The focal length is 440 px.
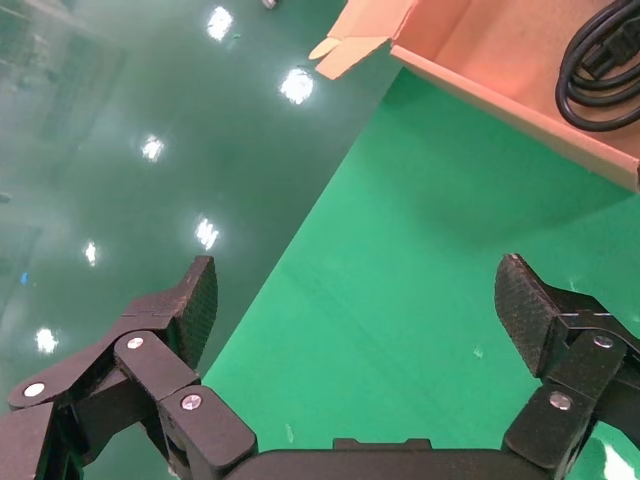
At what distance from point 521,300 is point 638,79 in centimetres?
20.7

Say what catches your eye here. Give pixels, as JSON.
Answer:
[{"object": "box", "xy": [505, 94]}]

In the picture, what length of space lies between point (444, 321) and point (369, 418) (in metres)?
0.104

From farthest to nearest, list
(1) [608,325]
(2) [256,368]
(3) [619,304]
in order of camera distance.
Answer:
(2) [256,368] → (3) [619,304] → (1) [608,325]

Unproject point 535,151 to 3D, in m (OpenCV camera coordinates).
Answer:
(0.145, -0.059, 0.288)

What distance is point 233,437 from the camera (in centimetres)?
7.6

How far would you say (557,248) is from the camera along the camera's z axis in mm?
275

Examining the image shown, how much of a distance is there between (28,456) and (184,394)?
27mm

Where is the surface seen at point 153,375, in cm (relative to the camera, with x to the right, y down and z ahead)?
(-3.5, 2.9, 9.3)

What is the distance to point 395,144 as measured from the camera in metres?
0.356

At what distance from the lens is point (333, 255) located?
0.385 m

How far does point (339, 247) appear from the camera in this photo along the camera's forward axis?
0.381m

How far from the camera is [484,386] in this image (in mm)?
295

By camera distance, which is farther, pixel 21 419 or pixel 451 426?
pixel 451 426

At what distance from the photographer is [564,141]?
244mm

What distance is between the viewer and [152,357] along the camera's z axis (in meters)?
0.099

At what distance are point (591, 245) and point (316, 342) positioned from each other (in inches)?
9.02

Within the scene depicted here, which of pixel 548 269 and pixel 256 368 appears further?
pixel 256 368
